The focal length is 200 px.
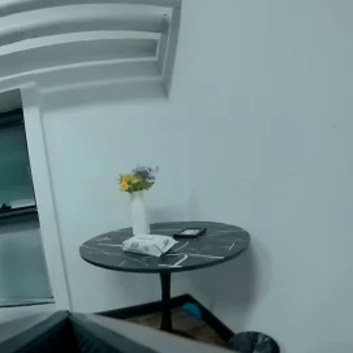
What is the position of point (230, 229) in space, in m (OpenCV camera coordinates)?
(0.272, 0.244, 1.001)

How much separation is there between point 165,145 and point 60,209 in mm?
879

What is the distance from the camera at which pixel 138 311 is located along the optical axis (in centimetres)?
129.1

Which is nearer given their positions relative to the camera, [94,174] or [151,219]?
[94,174]

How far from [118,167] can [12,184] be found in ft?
3.221

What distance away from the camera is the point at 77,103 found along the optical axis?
48.80 inches

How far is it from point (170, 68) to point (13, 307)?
2.330 meters

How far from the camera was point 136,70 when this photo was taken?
1.492 m

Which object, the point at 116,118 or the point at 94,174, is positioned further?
the point at 116,118

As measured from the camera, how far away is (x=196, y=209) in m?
1.442

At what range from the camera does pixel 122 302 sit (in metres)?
1.228

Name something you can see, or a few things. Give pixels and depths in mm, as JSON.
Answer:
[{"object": "pack", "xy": [151, 246], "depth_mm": 691}]

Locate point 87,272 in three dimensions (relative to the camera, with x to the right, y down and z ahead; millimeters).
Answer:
(-553, 655, 1133)

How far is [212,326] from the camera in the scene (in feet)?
3.899

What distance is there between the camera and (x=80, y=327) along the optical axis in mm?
72

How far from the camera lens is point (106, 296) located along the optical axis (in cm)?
117.8

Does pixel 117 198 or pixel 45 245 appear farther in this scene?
pixel 117 198

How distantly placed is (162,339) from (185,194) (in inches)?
57.86
